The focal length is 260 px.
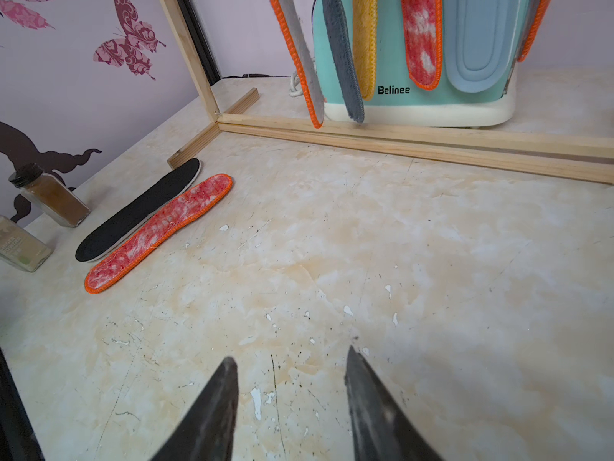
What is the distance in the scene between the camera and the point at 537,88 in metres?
0.390

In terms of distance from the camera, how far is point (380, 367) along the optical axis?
0.213m

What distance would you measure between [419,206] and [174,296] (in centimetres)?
30.2

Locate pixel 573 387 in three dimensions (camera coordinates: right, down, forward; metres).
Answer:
(0.175, 0.096, 0.185)

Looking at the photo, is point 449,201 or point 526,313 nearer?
point 526,313

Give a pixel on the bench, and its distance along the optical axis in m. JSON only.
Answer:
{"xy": [451, 260], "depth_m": 0.256}

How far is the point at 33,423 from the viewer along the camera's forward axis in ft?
0.792

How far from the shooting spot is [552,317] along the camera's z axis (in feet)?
0.693

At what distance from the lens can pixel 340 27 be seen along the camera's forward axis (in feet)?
0.844

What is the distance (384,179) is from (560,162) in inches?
6.73

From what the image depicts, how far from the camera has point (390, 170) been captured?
0.351m

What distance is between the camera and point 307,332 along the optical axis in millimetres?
242

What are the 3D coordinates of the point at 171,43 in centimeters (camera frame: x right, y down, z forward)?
(-38.1, -49.0, 68.7)

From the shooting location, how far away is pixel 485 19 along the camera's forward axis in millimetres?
279

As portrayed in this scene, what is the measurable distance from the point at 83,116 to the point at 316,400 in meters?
0.743

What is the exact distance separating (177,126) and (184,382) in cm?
57.1

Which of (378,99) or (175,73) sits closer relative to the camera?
(378,99)

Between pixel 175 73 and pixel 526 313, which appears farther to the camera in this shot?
pixel 175 73
